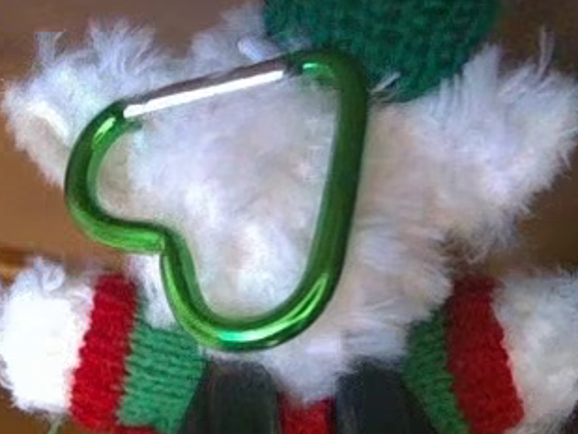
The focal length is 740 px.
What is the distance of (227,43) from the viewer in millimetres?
98

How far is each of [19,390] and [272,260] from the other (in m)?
0.049

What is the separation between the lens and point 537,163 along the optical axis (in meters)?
0.092

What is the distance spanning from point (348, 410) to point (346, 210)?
22 mm

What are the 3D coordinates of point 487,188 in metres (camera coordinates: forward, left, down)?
(0.092, -0.024, -0.003)

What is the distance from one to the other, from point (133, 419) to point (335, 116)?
49 mm

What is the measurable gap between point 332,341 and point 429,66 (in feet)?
0.109

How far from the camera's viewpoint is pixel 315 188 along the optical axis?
86 millimetres

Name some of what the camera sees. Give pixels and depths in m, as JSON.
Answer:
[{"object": "green heart-shaped clip", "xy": [227, 210], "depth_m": 0.085}]

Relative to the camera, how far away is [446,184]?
0.091 meters

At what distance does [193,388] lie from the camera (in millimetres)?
92

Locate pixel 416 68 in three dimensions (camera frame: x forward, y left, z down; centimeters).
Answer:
(8.7, -1.4, -1.7)

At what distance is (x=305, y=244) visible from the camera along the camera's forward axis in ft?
0.277

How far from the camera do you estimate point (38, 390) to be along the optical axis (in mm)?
104

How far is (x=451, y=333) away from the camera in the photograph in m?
0.095
